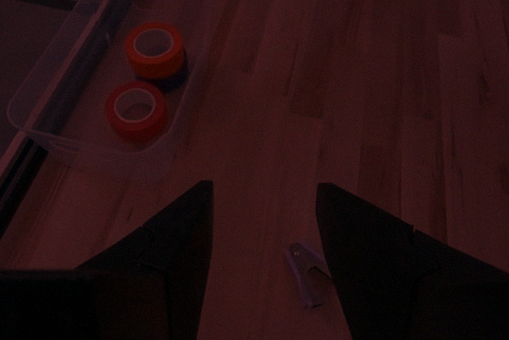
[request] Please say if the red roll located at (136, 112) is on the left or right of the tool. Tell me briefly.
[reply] Pretty sure it's left.
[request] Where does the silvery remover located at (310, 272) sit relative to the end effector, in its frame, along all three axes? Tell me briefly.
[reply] The move is 5.4 cm to the right, 16.0 cm down and 16.3 cm forward.
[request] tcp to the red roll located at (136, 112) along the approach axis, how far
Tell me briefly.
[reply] 28.7 cm along the approach axis.
